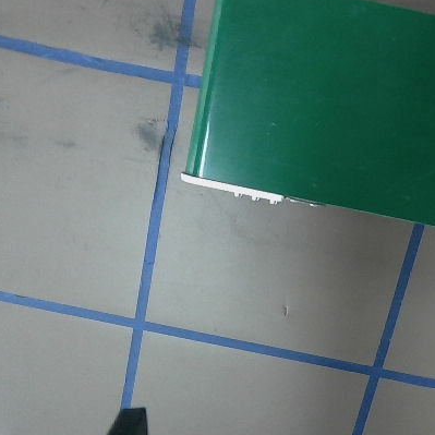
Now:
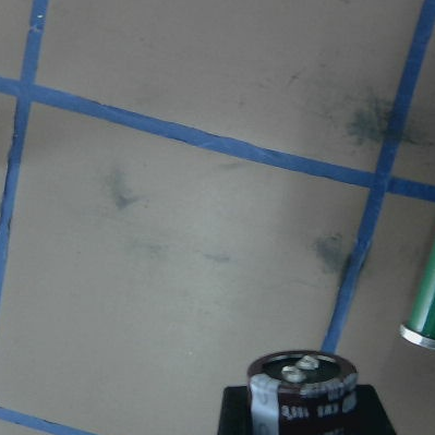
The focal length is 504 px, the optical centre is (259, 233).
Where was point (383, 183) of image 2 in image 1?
[181, 79]
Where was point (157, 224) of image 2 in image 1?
[17, 119]
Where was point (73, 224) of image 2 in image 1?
out of view
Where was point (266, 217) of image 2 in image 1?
[98, 110]
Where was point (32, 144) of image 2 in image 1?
out of view
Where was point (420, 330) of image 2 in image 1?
[191, 173]
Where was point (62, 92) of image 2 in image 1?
out of view
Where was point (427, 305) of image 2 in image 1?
[194, 154]
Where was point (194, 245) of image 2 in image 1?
[47, 135]
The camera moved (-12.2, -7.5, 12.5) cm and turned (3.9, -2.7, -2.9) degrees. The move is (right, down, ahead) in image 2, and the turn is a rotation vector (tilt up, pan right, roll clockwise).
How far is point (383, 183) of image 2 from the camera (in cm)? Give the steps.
Same point in image 1: (181, 79)
Lens distortion: small
With the camera's turn undone = (181, 79) rotated by (-3.9, 2.7, 2.9) degrees = (213, 114)
Parallax in x = 213 - 383 = -170 px
Pixels from centre = 213 - 259 = -46 px
Depth = (focal length * move right - pixels from centre * move ahead) / parallax = (504 * (-12.2) - (-46) * 12.5) / (-170) = (-6148.8 - (-575)) / (-170) = -5573.8 / (-170) = 32.8 cm
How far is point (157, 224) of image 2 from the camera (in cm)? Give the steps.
Same point in image 1: (17, 119)
Lens distortion: small
With the camera's turn undone = (17, 119) rotated by (-3.9, 2.7, 2.9) degrees = (54, 145)
Parallax in x = 54 - 157 = -103 px
Pixels from centre = 54 - 259 = -205 px
Depth = (focal length * move right - pixels from centre * move ahead) / parallax = (504 * (-12.2) - (-205) * 12.5) / (-103) = (-6148.8 - (-2562.5)) / (-103) = -3586.3 / (-103) = 34.8 cm
